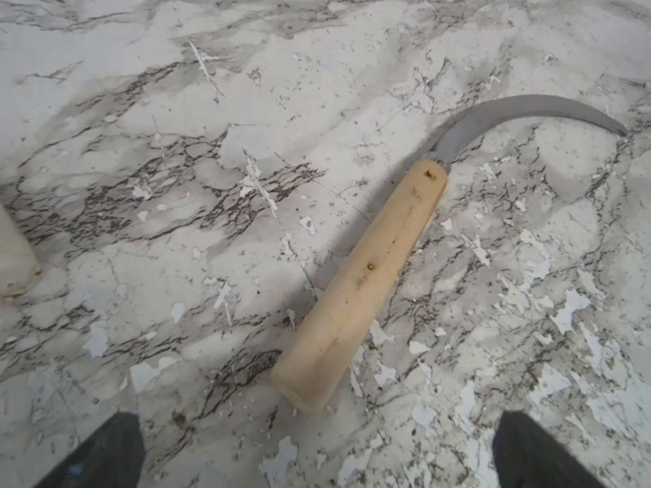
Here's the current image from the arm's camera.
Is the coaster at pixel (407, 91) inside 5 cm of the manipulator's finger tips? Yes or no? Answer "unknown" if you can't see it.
unknown
